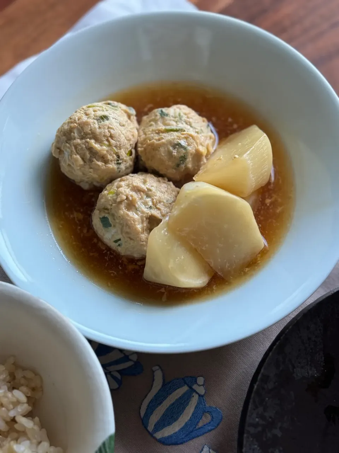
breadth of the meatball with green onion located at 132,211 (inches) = 1.5
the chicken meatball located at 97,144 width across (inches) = 1.7
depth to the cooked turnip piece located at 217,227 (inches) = 10.8
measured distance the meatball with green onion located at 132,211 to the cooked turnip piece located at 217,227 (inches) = 1.5
